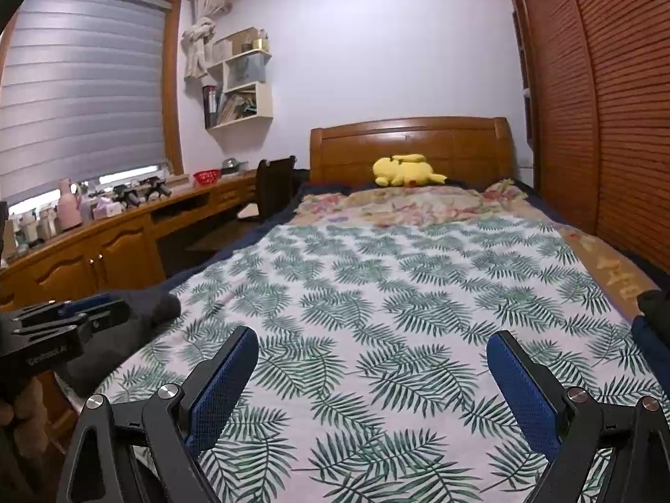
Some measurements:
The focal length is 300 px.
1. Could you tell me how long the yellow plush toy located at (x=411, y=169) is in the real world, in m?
0.382
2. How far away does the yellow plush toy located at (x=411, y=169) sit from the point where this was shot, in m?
1.825
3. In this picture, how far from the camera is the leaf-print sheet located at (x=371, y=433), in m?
0.319
